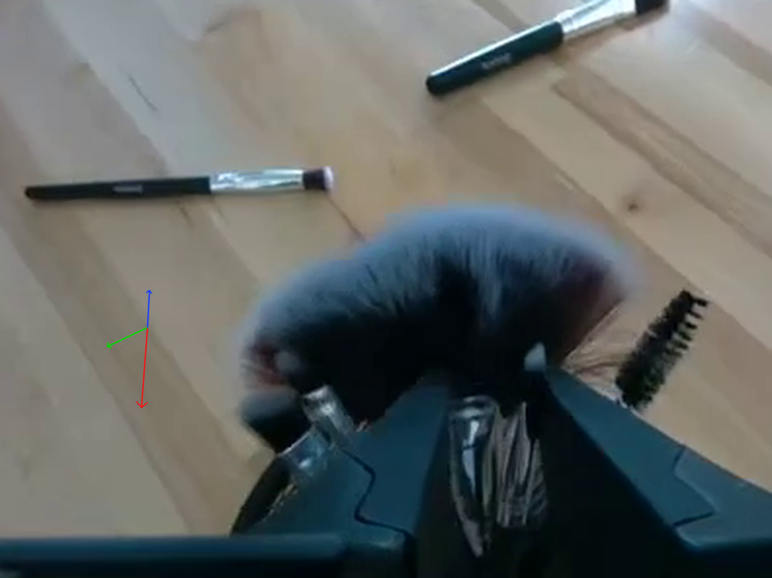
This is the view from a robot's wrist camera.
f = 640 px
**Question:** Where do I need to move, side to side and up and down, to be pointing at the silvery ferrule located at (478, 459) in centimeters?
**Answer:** Left: 0.5 centimeters and down: 0.5 centimeters

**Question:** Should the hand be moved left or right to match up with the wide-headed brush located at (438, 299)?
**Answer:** Left

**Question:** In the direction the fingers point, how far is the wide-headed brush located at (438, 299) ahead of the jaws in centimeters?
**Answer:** Approximately 1.0 centimeters

